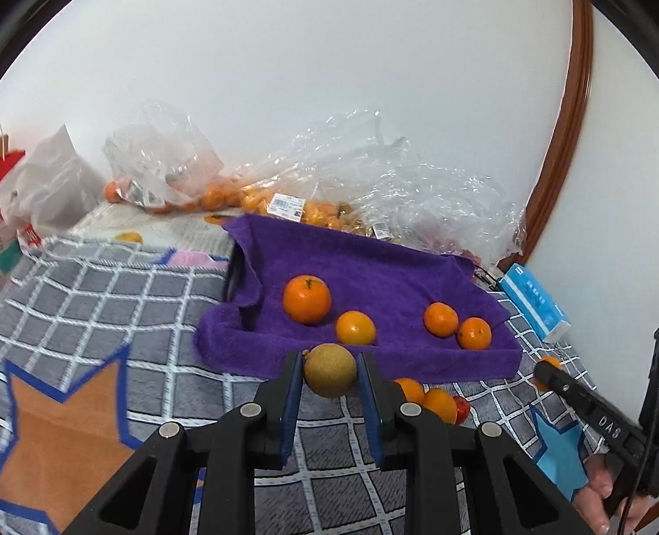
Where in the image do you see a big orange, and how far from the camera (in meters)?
[307, 299], 0.223 meters

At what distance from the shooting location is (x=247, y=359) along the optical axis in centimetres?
16.8

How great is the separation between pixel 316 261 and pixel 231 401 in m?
0.21

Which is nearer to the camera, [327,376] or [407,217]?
[327,376]

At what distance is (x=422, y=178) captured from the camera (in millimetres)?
415

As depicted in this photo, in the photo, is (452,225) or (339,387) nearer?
(339,387)

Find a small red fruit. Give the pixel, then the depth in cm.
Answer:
(462, 409), 18.1 cm

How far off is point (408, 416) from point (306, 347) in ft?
0.37

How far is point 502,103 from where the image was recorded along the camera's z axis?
0.45m

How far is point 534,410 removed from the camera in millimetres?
212

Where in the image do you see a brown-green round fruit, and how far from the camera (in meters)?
(331,369), 0.105 meters

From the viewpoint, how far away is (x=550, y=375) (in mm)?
150

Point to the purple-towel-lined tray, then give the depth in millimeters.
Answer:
(377, 266), 381 millimeters

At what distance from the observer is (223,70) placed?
0.36 metres

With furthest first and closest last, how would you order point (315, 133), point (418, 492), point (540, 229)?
point (540, 229) → point (315, 133) → point (418, 492)

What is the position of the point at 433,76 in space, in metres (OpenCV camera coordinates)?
(0.207, -0.391, 0.415)

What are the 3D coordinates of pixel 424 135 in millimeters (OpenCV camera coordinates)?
(193, -275, 483)

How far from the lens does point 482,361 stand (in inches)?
8.92

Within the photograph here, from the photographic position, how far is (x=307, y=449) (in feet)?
0.46

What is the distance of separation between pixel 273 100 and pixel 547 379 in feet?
1.76

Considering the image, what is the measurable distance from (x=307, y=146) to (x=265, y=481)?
42.8cm
